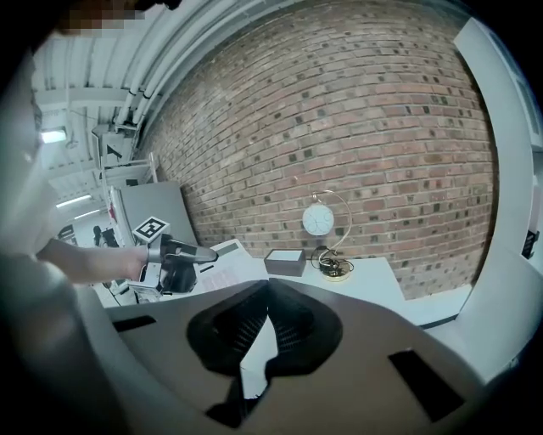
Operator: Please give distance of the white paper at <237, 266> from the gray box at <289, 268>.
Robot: They're about 0.435m apart.
